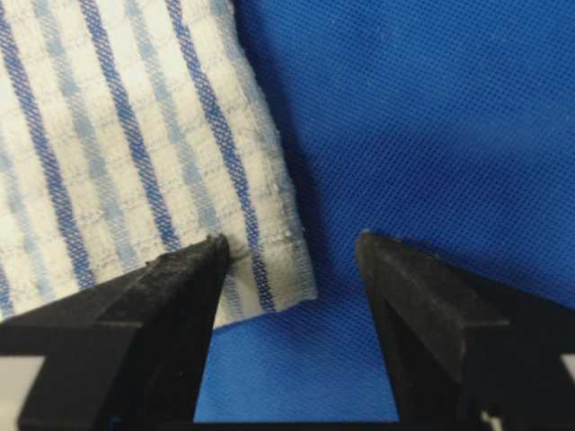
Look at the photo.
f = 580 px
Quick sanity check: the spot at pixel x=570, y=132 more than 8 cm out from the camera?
yes
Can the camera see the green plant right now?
no
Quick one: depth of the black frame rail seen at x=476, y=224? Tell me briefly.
I can't see the black frame rail here.
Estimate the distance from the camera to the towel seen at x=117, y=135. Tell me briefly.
Around 15.0 cm.
